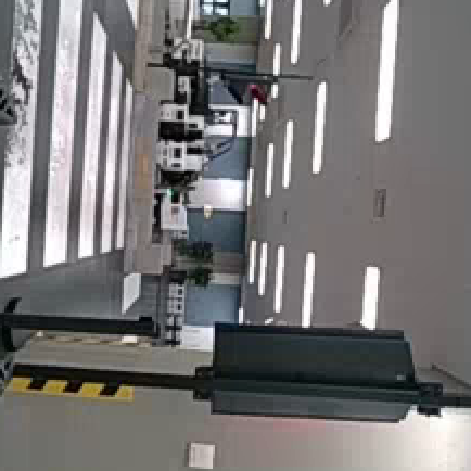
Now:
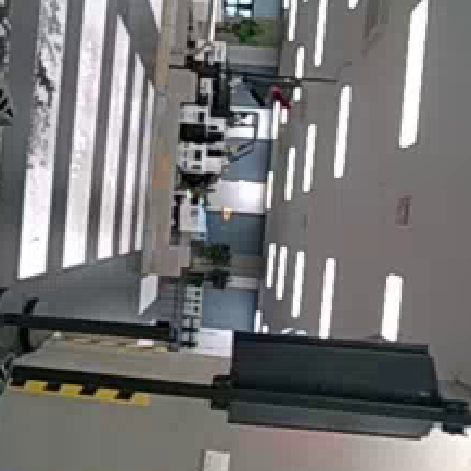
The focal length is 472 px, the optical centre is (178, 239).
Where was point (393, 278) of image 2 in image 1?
[371, 270]
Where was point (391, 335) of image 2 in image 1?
[370, 323]
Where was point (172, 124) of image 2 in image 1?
[151, 123]
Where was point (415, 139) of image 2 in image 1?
[389, 134]
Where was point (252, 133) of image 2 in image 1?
[231, 131]
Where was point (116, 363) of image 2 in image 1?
[99, 360]
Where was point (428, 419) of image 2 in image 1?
[405, 402]
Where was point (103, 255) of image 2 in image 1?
[84, 253]
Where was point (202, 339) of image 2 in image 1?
[186, 337]
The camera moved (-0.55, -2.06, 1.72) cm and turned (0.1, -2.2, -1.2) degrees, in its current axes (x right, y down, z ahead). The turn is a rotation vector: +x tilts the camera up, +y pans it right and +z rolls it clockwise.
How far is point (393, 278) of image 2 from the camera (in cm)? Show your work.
In image 1: (371, 270)
Lens distortion: small
Without the rotation = (371, 270) rotated by (-0.1, 2.2, 1.2) degrees = (392, 276)
Disparity in y = 276 - 278 = -2 px, too small to triangulate
Estimated depth ~ 427.2 cm
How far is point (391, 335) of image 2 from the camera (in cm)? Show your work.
In image 1: (370, 323)
Lens distortion: small
Without the rotation = (370, 323) rotated by (-0.1, 2.2, 1.2) degrees = (390, 330)
Disparity in y = 330 - 335 = -5 px, too small to triangulate
Estimated depth ~ 421.8 cm
